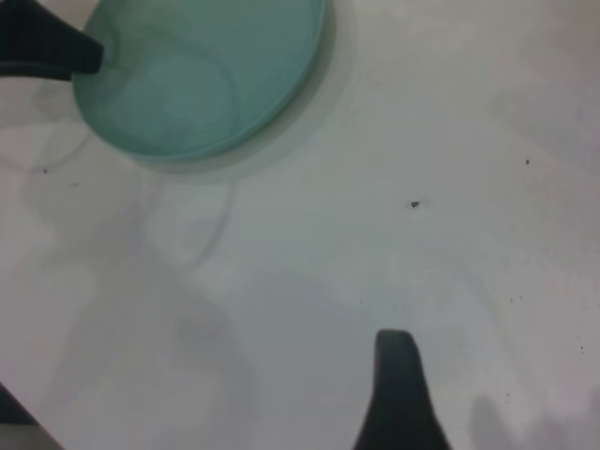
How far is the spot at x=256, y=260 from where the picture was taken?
0.365 m.
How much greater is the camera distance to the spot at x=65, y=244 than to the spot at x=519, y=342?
0.129 m.
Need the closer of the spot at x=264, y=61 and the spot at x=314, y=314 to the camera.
The spot at x=314, y=314.
